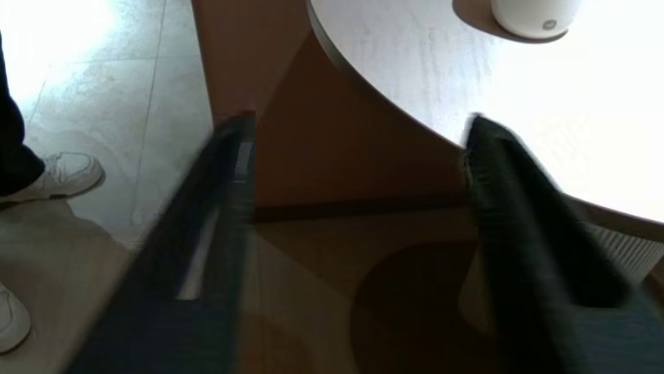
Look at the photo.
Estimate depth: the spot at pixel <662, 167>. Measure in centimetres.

The range from the camera to the spot at pixel <662, 167> is 36.4 centimetres.

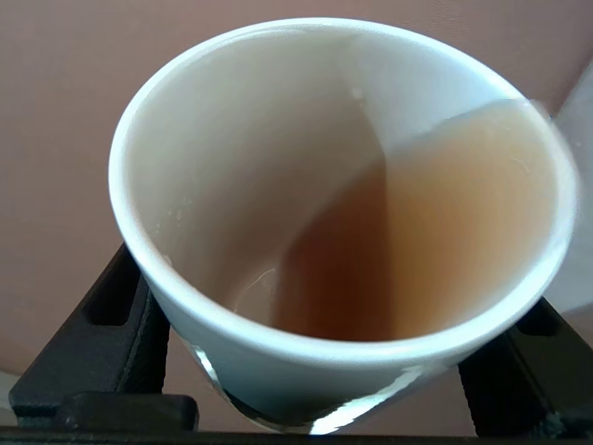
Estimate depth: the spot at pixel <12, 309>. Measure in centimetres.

The range from the camera to the spot at pixel <12, 309> is 32.6 centimetres.

